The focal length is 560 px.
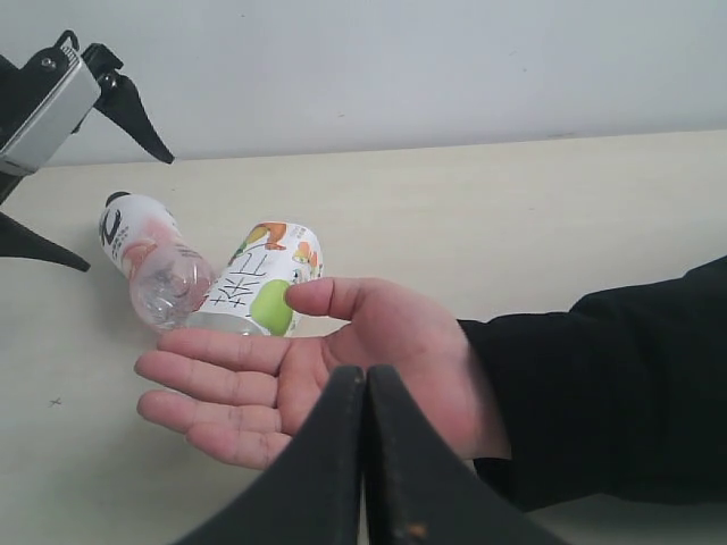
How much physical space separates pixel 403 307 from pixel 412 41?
417mm

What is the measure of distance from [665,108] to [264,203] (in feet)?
1.48

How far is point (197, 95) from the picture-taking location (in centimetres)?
65.2

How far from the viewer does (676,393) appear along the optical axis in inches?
8.88

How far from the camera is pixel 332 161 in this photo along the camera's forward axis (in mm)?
659

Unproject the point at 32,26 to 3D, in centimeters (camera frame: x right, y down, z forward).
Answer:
(-35.7, -24.2, 61.2)

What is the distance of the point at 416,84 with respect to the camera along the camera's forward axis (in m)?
0.62

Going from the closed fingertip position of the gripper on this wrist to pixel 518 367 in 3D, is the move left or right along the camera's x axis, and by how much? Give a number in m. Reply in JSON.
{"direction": "right", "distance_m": 0.064}

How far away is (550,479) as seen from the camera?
9.06 inches

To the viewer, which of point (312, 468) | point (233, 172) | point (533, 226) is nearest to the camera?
point (312, 468)

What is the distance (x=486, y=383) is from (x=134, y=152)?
1.997 ft

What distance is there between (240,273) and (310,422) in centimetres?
32.4

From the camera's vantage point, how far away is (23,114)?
28.4 cm

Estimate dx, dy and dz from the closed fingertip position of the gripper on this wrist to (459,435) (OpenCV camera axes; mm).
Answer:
(39, 42, 111)

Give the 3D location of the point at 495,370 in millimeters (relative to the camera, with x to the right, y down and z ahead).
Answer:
(57, 51, 236)

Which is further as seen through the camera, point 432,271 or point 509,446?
point 432,271

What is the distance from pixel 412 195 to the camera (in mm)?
580

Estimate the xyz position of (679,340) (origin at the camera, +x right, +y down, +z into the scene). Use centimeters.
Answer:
(13.1, 3.7, 23.3)

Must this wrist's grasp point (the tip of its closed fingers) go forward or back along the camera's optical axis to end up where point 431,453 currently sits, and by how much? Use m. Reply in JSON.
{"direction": "back", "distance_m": 0.038}

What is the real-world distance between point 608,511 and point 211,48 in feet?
1.83

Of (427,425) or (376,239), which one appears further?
(376,239)

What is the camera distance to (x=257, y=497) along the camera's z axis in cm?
7.0

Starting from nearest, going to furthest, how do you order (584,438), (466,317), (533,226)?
1. (584,438)
2. (466,317)
3. (533,226)

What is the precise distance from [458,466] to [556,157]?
1.896 feet

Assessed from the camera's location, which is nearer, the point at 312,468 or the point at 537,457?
the point at 312,468

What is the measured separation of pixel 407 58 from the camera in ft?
1.97

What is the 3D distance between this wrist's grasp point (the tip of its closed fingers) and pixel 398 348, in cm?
12.6
